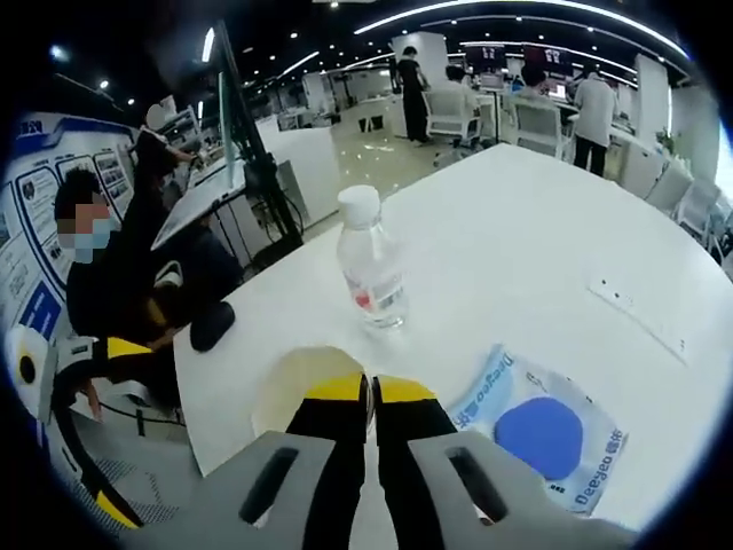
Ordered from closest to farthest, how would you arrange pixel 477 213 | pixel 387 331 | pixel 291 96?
pixel 387 331 → pixel 477 213 → pixel 291 96

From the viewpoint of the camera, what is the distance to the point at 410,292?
0.33 m

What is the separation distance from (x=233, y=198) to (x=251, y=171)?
159 mm

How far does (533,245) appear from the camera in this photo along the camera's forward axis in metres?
0.34

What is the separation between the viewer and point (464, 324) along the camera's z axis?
27.7 cm

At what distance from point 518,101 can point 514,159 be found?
5.225ft

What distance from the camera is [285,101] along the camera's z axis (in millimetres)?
4178

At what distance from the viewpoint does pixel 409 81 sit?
2465 mm

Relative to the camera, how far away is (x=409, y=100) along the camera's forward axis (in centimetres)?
270.2

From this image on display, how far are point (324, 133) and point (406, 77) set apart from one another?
1.91m

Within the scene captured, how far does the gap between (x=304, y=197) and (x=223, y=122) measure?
60.42 inches

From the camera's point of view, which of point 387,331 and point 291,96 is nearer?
point 387,331

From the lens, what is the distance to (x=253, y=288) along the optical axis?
400mm

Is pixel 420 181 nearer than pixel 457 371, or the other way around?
pixel 457 371

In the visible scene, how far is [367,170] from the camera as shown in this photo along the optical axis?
274.6 centimetres

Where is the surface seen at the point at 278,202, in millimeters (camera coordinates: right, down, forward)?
(-273, -204, 669)

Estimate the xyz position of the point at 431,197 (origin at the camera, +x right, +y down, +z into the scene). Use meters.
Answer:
(0.135, -0.161, 0.509)

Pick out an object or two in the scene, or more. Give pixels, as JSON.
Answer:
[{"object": "clear plastic water bottle", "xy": [370, 275]}, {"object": "flat clear packet", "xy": [596, 452]}]
